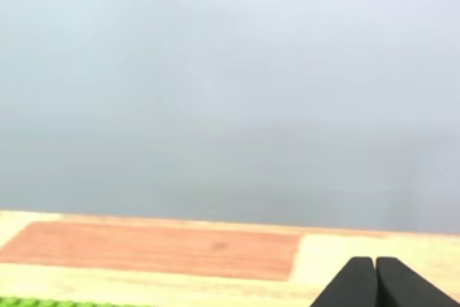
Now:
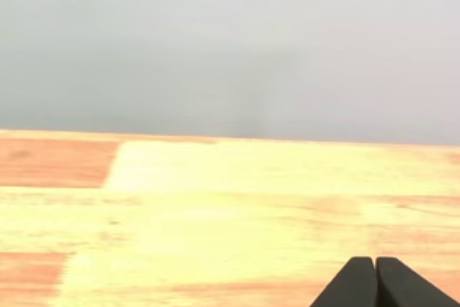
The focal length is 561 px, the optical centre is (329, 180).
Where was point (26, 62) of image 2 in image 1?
[210, 145]
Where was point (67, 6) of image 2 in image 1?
[246, 96]
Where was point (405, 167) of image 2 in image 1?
out of view
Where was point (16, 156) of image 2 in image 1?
[217, 247]
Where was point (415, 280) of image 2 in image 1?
on the gripper
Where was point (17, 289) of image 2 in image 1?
out of view
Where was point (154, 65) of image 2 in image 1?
[319, 145]
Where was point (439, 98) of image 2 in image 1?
out of view
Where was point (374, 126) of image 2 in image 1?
out of view
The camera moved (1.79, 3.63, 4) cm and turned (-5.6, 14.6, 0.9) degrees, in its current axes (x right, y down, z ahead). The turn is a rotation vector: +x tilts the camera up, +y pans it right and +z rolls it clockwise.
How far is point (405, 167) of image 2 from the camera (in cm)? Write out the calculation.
Match in image 1: out of view, so can't triangulate
Depth by eye ~ 50.1 cm
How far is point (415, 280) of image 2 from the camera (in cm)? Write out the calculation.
Match in image 1: it moves with the camera, so can't triangulate
Depth by eye ~ 9.4 cm
